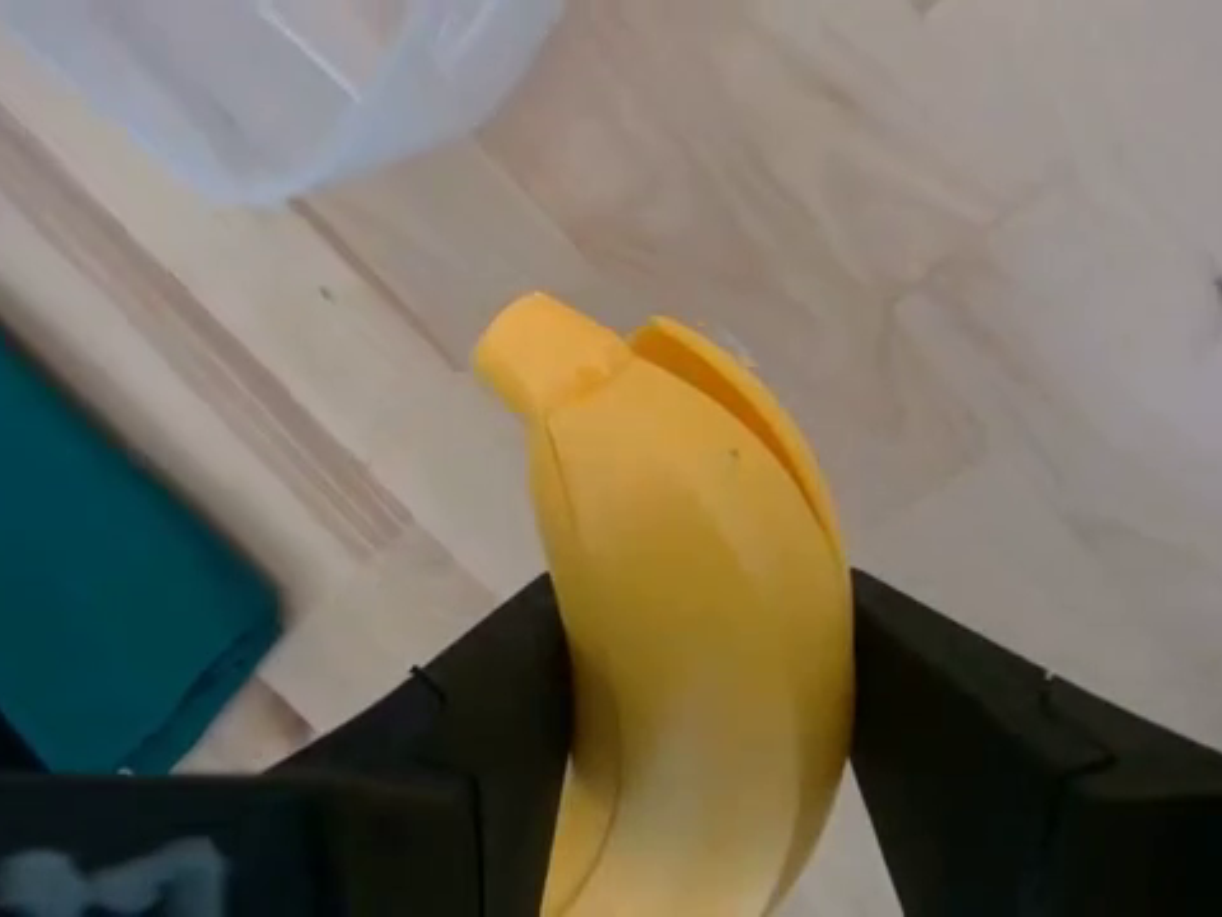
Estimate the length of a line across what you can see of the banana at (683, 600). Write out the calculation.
Physical size ≈ 3.2 cm
Opposite edges: (561, 615), (852, 580)
Size in the image = √((852 − 561)² + (615 − 580)²) = 293 px
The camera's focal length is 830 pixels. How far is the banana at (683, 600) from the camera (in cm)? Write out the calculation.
Distance = focal length × physical size / size in the image = 830 × 3.2 / 293 = 9.1 cm
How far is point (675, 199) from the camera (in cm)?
21.1
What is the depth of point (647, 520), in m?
0.081
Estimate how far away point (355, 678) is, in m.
0.285
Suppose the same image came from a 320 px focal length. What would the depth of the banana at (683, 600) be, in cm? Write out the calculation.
Distance = focal length × physical size / size in the image = 320 × 3.2 / 293 = 3.5 cm
